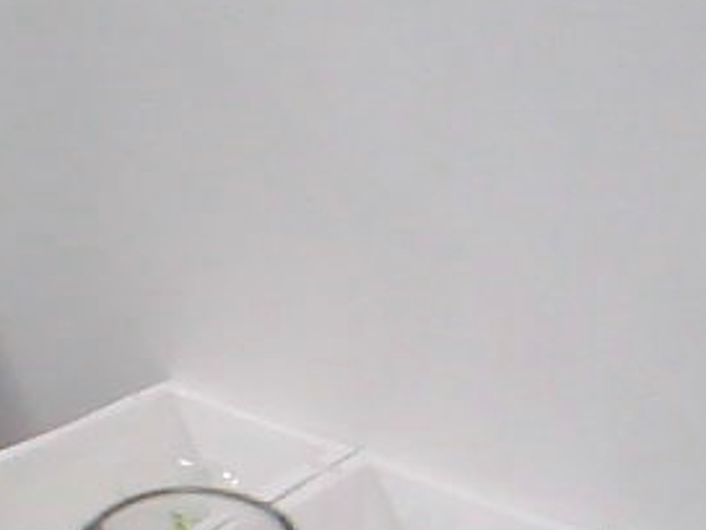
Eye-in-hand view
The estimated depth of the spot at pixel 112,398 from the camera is 901 millimetres.
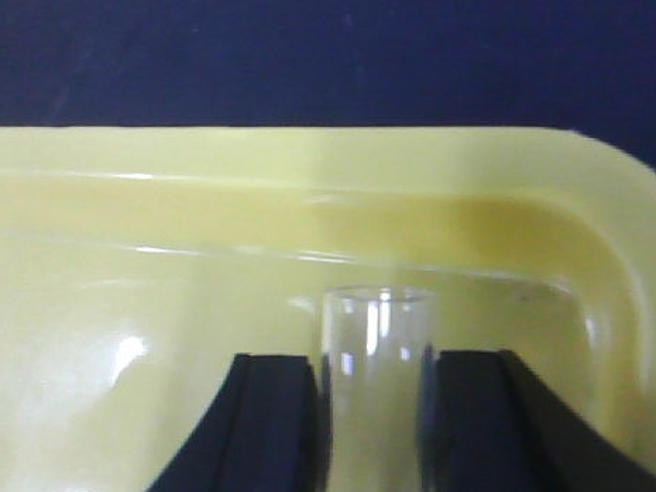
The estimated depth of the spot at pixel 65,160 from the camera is 180 millimetres.
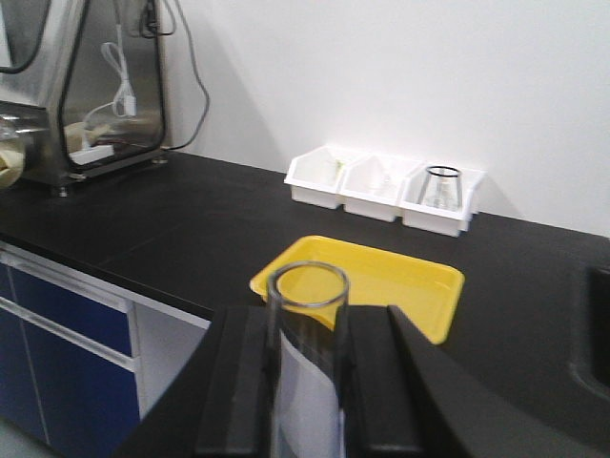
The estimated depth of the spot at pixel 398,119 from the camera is 1302 millimetres.
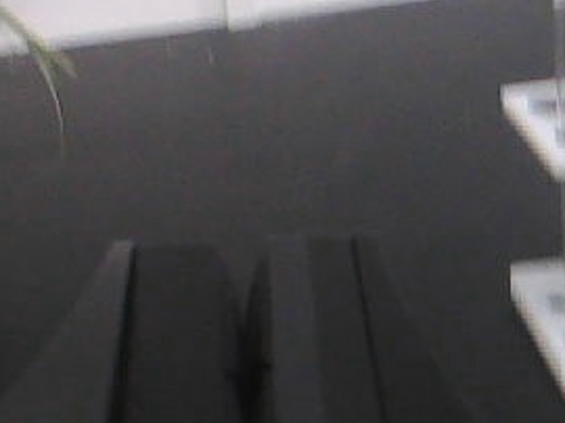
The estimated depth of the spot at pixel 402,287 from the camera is 487 millimetres.
